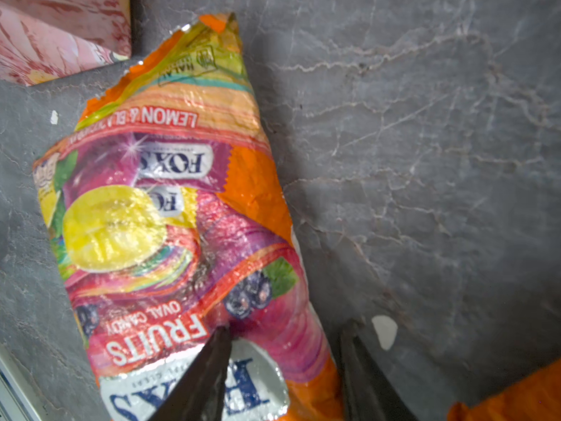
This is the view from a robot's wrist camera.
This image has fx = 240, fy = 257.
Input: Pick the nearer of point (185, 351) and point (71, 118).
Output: Point (185, 351)
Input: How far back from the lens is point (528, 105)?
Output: 7.1 cm
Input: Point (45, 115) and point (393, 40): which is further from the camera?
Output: Point (45, 115)
